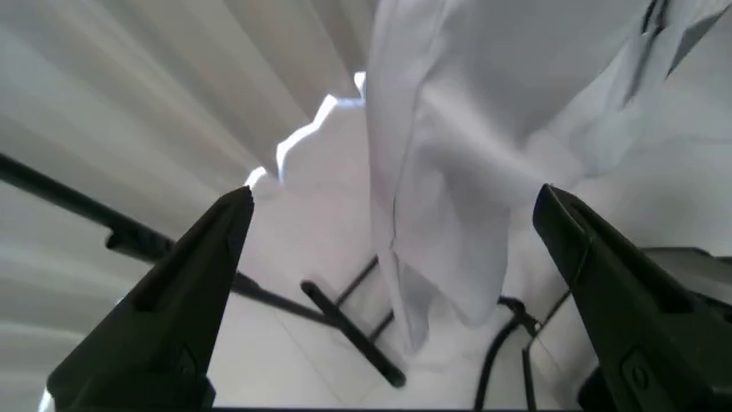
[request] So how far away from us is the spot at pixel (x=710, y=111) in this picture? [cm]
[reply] The z-distance from the camera to the spot at pixel (x=710, y=111) is 99.9 centimeters.
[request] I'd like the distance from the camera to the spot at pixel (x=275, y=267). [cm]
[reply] The spot at pixel (x=275, y=267) appears at a camera distance of 121.2 centimeters.
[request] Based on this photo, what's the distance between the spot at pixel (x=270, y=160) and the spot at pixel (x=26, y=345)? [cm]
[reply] The real-world distance between the spot at pixel (x=270, y=160) and the spot at pixel (x=26, y=345) is approximately 92.1 centimeters.
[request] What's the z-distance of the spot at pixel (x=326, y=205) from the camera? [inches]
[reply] The spot at pixel (x=326, y=205) appears at a camera distance of 49.5 inches.
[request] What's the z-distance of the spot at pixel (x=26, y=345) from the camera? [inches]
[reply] From the viewpoint of this photo, the spot at pixel (x=26, y=345) is 43.2 inches away.
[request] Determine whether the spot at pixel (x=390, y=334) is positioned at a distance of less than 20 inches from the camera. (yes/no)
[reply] no
